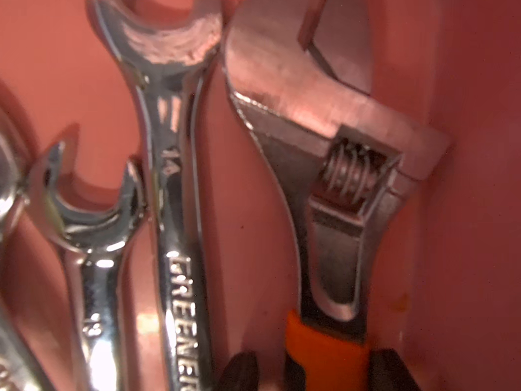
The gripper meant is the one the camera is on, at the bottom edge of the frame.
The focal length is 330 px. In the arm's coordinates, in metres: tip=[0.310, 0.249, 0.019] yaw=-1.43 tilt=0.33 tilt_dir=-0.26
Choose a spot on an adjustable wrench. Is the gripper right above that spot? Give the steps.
Adjustable wrench: at (342, 121)
Going straight down, the gripper lands at: (303, 382)
Error right in the picture ≈ 0.009 m
Error up in the picture ≈ 0.068 m
Picture right, in the arm's axes = (cos(yaw), sin(yaw)) = (cos(-1.43), sin(-1.43)) = (0.140, -0.990)
Picture up, in the arm's axes = (-sin(yaw), cos(yaw)) = (0.990, 0.140)
Move = error right × picture right + error up × picture up = 0.009 × (0.140, -0.990) + 0.068 × (0.990, 0.140) = (0.069, 0.001) m
New position = tip + move = (0.310, 0.249) + (0.069, 0.001) = (0.379, 0.250) m
Distance to move = √(0.069² + 0.001²) = 0.069 m
Lined up (within 0.02 m)? 0.069 ≥ 0.02, so no
